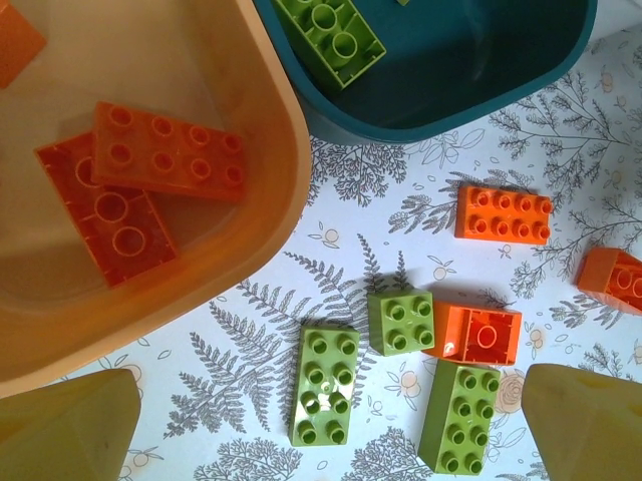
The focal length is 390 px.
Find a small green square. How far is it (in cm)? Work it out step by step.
Location: (400, 321)
Edges: (369, 324), (433, 321)
Apparent size = sqrt((433 - 369)^2 + (324 - 321)^2) = 64 px
Actual size ≈ 3.6 cm
Distance = focal length * actual size / apparent size = 390 * 3.6 / 64 = 21.9 cm
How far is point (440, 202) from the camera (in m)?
0.24
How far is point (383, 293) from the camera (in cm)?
22.3
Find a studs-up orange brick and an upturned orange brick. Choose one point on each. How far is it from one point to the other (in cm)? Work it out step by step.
Studs-up orange brick: at (504, 212), depth ≈ 24.0 cm
Upturned orange brick: at (480, 334), depth ≈ 23.0 cm
Offset across the image ≈ 7.5 cm
Depth offset = 24.0 - 23.0 = 1.0 cm
Distance = sqrt(offset across the image^2 + depth offset^2) = sqrt(7.5^2 + 1.0^2) = 7.6 cm
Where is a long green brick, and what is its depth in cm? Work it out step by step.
Location: (323, 385)
Edges: (317, 446), (331, 326)
Apparent size = sqrt((331 - 317)^2 + (446 - 326)^2) = 121 px
Actual size ≈ 6.4 cm
Distance = focal length * actual size / apparent size = 390 * 6.4 / 121 = 20.6 cm
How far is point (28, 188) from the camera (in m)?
0.17
